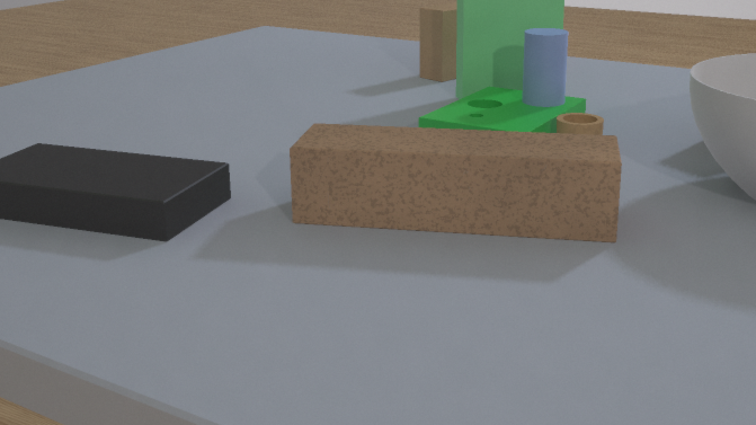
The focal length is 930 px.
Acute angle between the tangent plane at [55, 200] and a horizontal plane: 90°
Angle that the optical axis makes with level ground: 21°
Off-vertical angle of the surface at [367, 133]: 90°
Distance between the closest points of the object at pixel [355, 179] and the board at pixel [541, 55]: 0.099 metres
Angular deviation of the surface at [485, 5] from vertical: 0°
